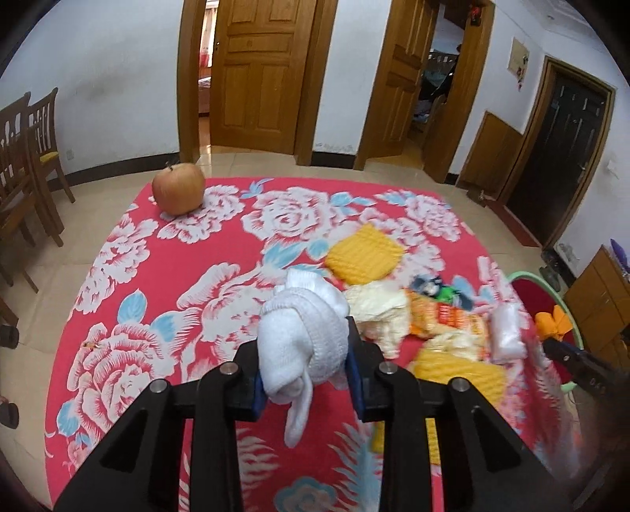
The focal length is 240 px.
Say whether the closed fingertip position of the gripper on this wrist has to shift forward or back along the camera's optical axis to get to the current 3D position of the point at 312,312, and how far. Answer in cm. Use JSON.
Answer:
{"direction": "back", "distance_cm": 4.6}

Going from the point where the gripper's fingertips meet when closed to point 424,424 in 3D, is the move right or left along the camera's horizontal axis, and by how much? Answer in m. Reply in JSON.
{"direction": "right", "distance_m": 0.030}

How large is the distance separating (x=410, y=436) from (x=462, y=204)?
7.366 feet

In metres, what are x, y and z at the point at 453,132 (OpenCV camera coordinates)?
(1.277, -1.164, 1.699)

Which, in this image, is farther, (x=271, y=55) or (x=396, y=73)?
(x=396, y=73)

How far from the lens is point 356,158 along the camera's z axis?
5.780ft

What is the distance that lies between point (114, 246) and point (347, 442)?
31.0 centimetres

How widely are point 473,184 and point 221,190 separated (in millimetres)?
2646

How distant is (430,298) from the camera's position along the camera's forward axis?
0.207m

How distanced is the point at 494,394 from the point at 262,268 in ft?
0.733

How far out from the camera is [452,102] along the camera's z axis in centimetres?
157.2

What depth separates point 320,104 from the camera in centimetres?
141.2

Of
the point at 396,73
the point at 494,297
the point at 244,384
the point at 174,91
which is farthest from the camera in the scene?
the point at 396,73

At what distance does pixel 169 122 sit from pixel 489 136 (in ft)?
9.003

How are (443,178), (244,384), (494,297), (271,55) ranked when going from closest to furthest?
1. (244,384)
2. (494,297)
3. (271,55)
4. (443,178)

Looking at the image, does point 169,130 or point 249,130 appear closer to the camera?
point 169,130

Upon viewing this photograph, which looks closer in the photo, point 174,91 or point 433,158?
point 174,91

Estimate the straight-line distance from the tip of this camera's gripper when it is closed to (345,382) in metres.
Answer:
0.038

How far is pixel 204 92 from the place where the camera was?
2087 mm

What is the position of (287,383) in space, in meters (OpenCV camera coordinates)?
(-0.008, 0.041, 0.074)

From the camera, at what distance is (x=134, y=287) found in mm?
188

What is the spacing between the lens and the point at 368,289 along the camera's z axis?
7.11 inches

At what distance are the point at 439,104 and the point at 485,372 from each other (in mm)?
3588

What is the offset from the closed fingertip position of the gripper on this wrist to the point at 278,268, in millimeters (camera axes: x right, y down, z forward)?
(-33, -27, 104)

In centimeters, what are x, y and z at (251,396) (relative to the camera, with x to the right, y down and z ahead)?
(-1.9, 4.3, 6.6)

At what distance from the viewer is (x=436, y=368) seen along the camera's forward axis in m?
0.116

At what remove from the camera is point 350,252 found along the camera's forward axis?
9.41 inches
